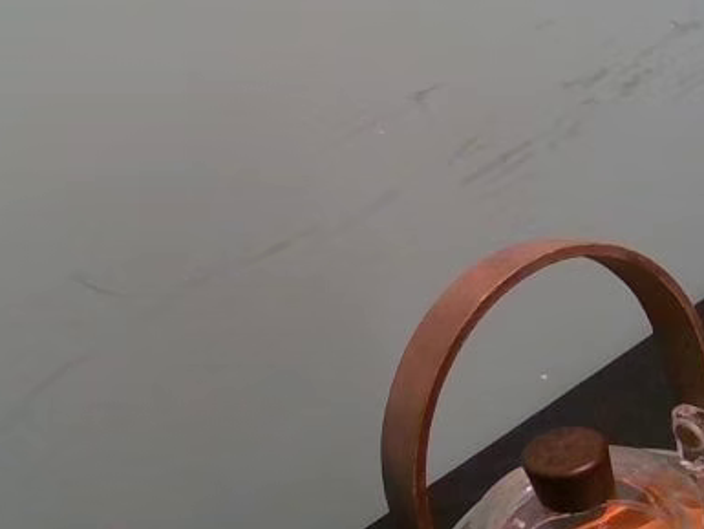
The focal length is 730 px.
1. What is the depth value of the point at (337, 293)? A rough figure will do.
About 428 mm
2. If I'm looking through this camera, how far away is the point at (386, 103)? A rough figure will do.
About 418 mm
3. Would you say the point at (370, 425) is behind the point at (57, 26), depth-wise, from the camera's view?
Yes
4. Which is closer to the camera if you compare the point at (520, 260) and the point at (452, 183)?
The point at (520, 260)
